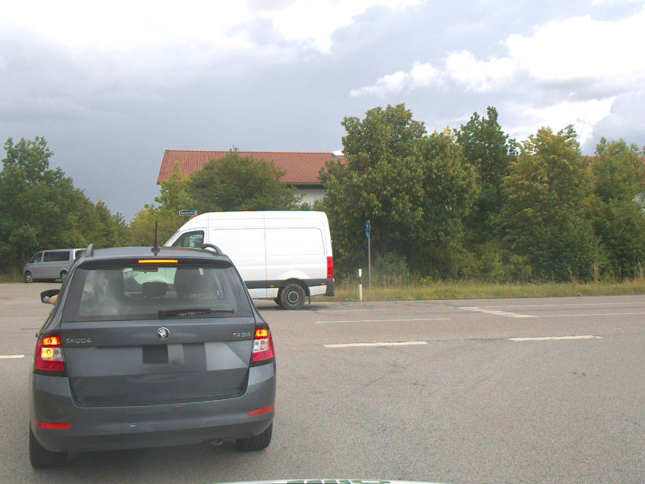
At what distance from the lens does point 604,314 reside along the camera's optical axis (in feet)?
48.8

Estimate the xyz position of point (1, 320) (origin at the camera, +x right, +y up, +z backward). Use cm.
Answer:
(-767, -180, -1533)

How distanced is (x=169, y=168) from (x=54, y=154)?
835cm

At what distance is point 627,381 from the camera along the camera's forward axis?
7286 mm

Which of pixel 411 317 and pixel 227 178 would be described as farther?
pixel 227 178

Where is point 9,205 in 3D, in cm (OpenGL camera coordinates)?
(-2011, 227, -4131)

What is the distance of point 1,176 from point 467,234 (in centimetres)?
2891

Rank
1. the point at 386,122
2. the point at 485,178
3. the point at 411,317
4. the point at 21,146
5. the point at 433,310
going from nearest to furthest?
the point at 411,317 → the point at 433,310 → the point at 386,122 → the point at 485,178 → the point at 21,146

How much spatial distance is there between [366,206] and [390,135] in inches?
163

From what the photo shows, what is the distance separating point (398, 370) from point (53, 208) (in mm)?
37948

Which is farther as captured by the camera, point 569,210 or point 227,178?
point 227,178

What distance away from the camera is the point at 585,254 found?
30464 mm

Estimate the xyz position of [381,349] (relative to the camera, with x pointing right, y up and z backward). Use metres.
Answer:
(0.86, -1.50, -9.62)

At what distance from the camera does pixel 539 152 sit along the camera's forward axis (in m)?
33.0

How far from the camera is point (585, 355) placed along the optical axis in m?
8.90

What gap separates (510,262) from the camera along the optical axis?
109 feet

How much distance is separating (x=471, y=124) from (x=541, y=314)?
2652 centimetres

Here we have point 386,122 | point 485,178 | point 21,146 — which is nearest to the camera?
point 386,122

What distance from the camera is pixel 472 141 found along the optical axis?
3845 centimetres

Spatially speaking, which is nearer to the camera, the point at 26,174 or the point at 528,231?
the point at 528,231

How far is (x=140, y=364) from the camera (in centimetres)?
384

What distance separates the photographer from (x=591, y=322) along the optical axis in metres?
13.0

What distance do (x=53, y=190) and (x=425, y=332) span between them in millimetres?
36359
